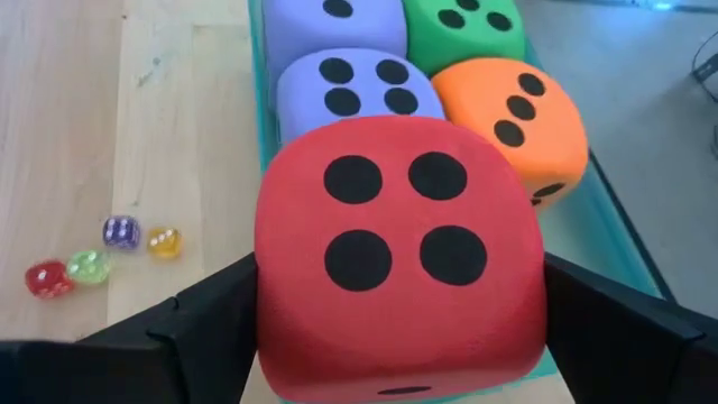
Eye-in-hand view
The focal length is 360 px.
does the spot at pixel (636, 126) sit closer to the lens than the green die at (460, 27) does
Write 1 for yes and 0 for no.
0
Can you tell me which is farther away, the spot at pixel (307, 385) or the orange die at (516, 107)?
orange die at (516, 107)
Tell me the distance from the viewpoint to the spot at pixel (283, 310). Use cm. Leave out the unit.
8.4
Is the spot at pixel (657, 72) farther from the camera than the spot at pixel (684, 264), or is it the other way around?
spot at pixel (657, 72)
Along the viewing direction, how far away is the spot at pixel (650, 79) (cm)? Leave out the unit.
180.9
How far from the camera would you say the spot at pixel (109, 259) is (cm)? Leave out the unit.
19.1
